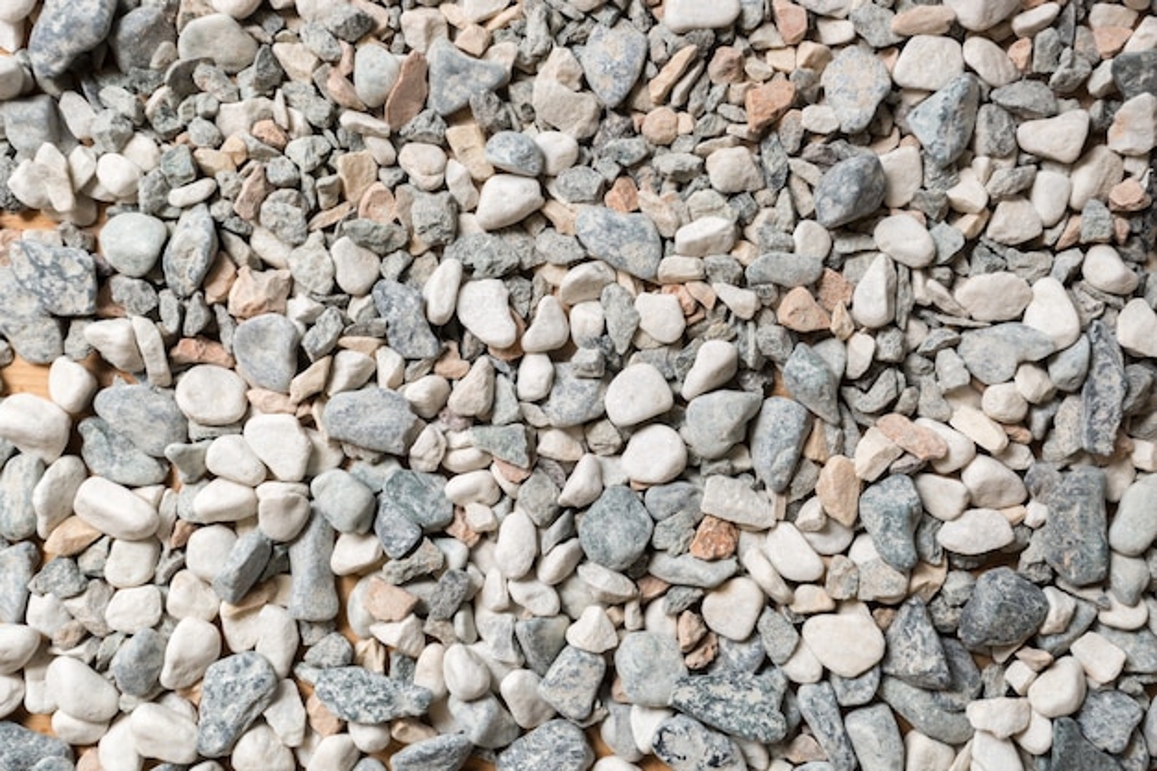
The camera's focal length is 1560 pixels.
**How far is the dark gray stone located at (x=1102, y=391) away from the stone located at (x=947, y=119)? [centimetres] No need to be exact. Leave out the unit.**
7

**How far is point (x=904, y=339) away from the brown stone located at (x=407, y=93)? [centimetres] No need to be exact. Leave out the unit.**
13

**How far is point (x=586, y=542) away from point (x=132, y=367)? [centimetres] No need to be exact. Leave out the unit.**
12

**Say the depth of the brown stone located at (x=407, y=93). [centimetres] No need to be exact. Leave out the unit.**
37

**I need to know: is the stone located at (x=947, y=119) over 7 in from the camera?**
yes

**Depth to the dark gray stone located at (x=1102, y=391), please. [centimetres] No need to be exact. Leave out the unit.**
36

